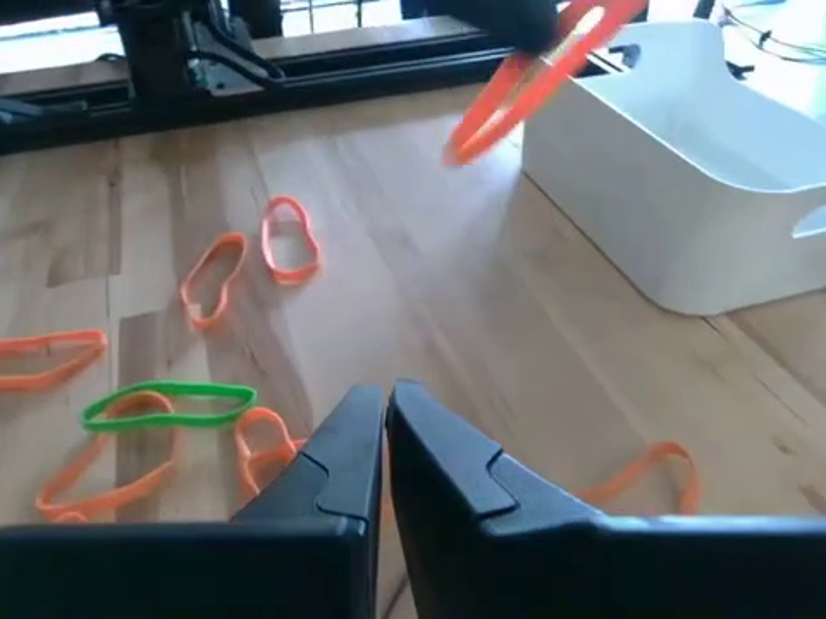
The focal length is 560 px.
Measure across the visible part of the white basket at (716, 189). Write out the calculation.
Actual size ≈ 19.1 cm
Opposite edges: (612, 74), (825, 286)
Apparent size = √((825 − 612)² + (286 − 74)²) = 301 px
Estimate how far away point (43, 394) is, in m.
0.267
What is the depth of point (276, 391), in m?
0.264
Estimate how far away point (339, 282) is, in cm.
31.9
